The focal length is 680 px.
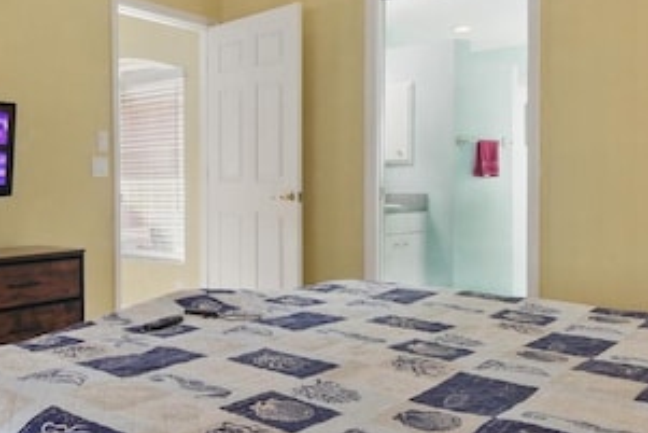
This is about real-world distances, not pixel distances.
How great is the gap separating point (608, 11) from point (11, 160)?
2934mm

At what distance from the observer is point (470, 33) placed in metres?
5.80

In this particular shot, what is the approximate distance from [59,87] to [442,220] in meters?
3.46

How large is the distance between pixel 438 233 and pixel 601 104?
8.29 ft

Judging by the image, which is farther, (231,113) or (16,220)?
(231,113)

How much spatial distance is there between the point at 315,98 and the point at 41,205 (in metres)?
1.81

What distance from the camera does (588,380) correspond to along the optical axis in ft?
4.91

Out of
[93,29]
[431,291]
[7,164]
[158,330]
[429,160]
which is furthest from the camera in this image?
[429,160]

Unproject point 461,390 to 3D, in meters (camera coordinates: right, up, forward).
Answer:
(0.25, -0.33, 1.38)

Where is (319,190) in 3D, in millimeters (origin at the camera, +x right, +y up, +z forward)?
(-48, 167, 4313)

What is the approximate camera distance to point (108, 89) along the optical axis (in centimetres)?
390

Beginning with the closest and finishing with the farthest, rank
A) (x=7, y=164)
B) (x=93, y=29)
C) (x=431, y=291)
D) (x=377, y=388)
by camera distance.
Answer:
(x=377, y=388)
(x=431, y=291)
(x=7, y=164)
(x=93, y=29)

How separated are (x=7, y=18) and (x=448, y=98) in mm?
3740

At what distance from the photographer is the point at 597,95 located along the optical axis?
351cm

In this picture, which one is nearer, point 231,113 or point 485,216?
point 231,113

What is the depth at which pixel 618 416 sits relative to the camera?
1277 mm

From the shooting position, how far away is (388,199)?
5.50 m

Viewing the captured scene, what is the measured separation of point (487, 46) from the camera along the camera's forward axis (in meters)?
6.11

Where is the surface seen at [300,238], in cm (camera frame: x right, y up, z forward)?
(-16, -13, 417)

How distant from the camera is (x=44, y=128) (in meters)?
3.55

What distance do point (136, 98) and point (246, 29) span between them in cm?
156

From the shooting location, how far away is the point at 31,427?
3.57ft

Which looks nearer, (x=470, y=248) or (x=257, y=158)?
(x=257, y=158)
